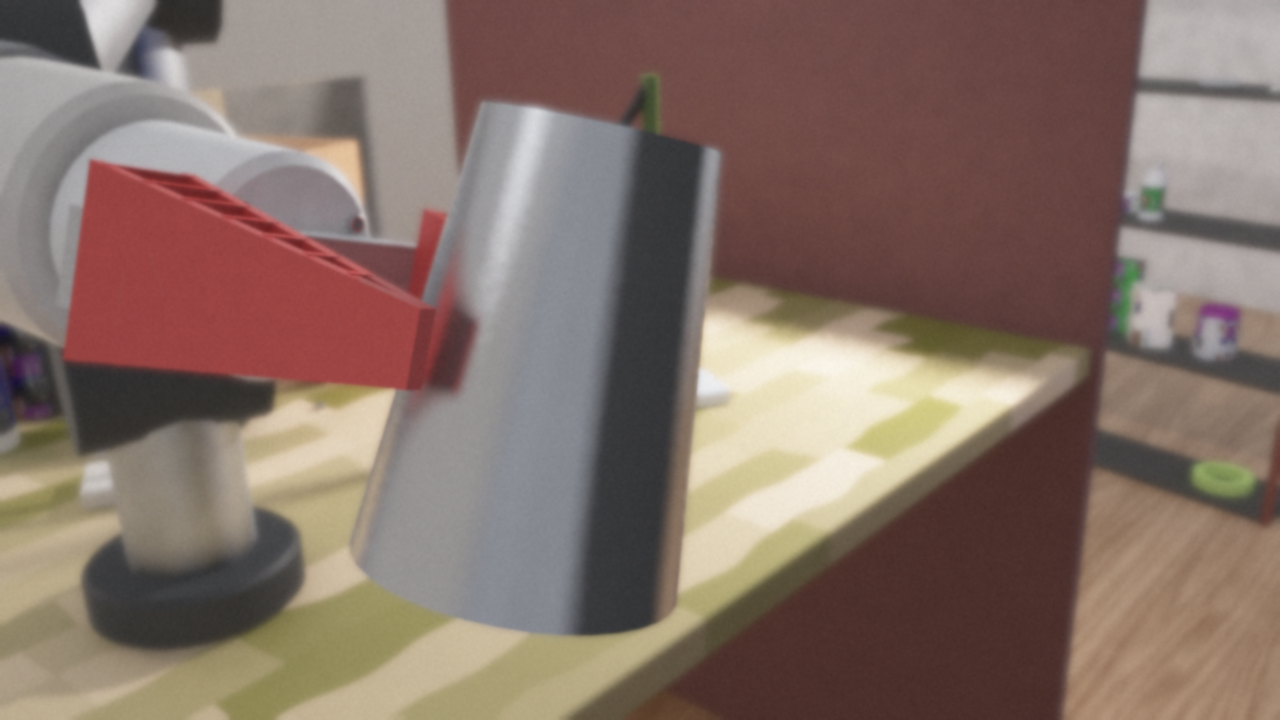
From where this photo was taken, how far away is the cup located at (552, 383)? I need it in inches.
7.6 inches
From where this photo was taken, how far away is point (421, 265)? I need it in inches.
11.2 inches
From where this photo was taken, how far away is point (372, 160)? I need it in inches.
75.7 inches
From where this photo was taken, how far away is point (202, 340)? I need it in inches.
8.1 inches
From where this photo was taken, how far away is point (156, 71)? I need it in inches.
24.1 inches
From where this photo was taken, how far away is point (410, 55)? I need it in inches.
174.7 inches
